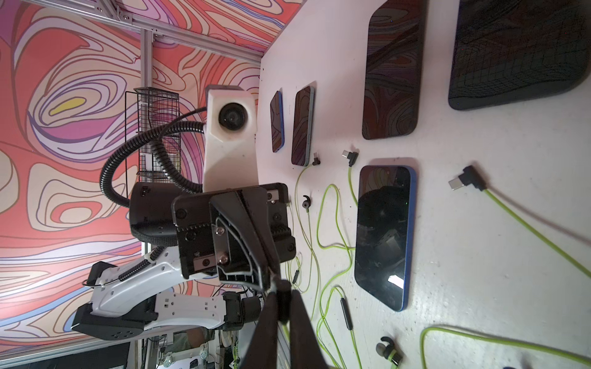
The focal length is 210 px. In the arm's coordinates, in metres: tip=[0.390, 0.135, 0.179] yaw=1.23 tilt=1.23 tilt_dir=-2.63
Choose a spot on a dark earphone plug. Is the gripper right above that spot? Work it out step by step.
Dark earphone plug: pixel (281, 295)
Spot straight below the gripper: (481, 273)
Gap right in the image ≈ 0.008 m (as if seen from straight overhead; perspective puts the point's pixel left of the landing spot)
Gap up in the image ≈ 0.005 m (as if seen from straight overhead; perspective puts the point's pixel below the landing spot)
Image right, in the arm's axes = (cos(yaw), sin(yaw)) = (cos(1.23), sin(1.23)) = (0.334, 0.942)
Image up, in the arm's axes = (-sin(yaw), cos(yaw)) = (-0.942, 0.334)
Move = gap right × image right + gap up × image up = 0.008 × (0.334, 0.942) + 0.005 × (-0.942, 0.334) = (-0.002, 0.009) m
Goal = tip + move = (0.390, 0.135) + (-0.002, 0.009) = (0.388, 0.144) m
Distance to move = √((-0.002)² + 0.009²) = 0.009 m
Lined up (within 0.02 m)? 0.009 < 0.02, so yes
